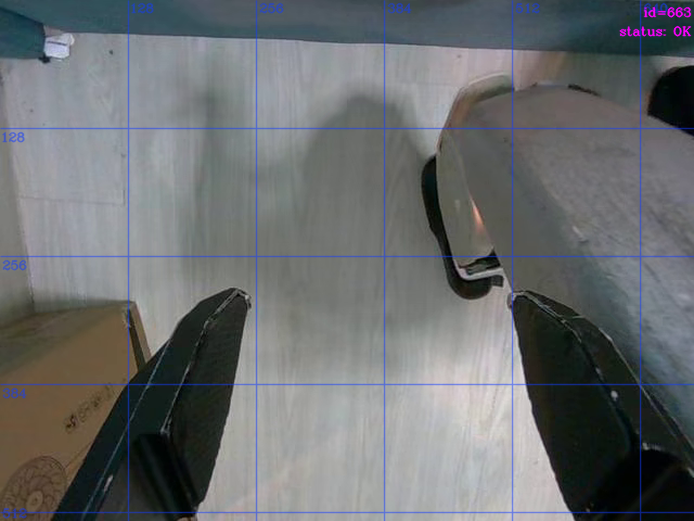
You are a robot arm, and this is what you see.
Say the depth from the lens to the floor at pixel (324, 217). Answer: Approx. 59.8 cm.
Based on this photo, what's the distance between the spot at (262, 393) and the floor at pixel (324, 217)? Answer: Approx. 27.7 cm.
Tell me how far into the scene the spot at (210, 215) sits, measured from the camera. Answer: Approx. 60.7 cm.
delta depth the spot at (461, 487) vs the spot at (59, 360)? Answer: Approx. 18.2 cm.
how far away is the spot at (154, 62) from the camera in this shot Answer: Approx. 56.2 cm.
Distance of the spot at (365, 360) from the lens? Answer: Approx. 63.2 cm.
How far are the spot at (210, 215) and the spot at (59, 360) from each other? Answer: Approx. 24.8 cm.
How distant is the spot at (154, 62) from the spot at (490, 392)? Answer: Approx. 63.7 cm.
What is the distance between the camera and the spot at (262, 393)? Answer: Approx. 65.3 cm.
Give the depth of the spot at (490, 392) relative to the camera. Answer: Approx. 63.5 cm.
